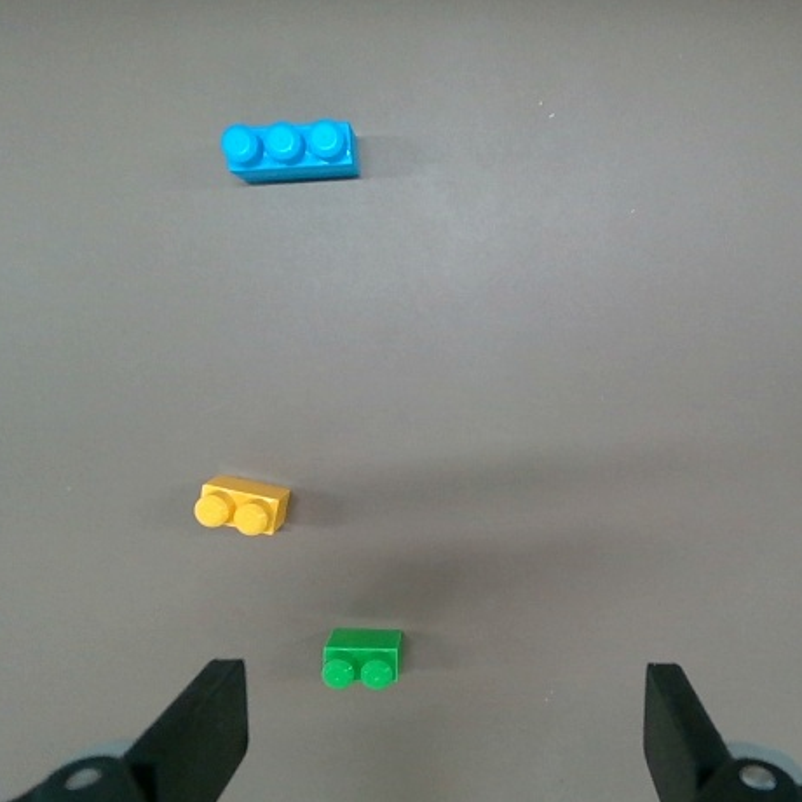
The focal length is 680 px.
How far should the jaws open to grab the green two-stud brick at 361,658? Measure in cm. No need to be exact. I'd estimate 7 cm.
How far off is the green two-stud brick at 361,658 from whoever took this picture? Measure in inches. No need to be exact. 22 in or so.
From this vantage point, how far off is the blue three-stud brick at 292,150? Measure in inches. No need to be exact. Maybe 20 in.
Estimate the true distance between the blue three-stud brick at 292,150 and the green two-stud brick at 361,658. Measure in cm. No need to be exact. 41 cm or so.
